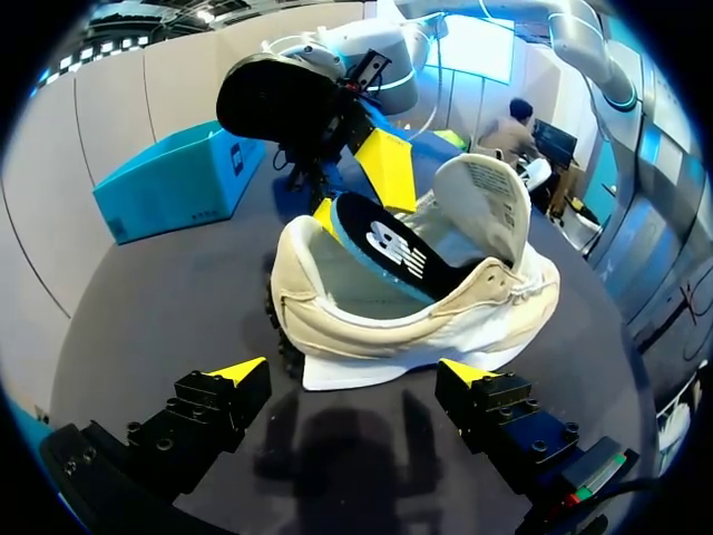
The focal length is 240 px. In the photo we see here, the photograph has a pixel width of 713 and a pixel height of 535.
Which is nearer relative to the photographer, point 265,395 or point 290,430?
point 265,395

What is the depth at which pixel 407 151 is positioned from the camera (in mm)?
116

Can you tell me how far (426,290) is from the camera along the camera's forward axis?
113mm

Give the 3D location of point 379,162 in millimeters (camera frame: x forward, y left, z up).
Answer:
(111, -13, 57)

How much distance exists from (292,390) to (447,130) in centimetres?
209.7

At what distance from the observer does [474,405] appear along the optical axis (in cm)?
6.5

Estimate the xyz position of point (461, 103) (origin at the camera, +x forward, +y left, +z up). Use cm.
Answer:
(157.5, -98.8, 156.0)

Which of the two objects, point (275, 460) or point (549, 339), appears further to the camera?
point (549, 339)

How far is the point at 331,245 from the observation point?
0.139m

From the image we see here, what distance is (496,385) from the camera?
0.063 metres

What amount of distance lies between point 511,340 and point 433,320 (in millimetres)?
100

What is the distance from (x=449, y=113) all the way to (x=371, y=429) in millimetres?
2350

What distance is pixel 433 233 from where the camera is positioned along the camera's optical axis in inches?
6.54

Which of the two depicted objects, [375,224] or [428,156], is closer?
[375,224]

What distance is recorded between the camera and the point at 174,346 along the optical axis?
183 mm

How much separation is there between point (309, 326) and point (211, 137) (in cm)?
30.5

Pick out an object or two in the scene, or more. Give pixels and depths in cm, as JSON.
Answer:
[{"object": "tongue", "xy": [484, 206], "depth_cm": 12.6}, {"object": "insole", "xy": [384, 240], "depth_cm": 11.1}]

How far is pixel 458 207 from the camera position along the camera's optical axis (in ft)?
0.470
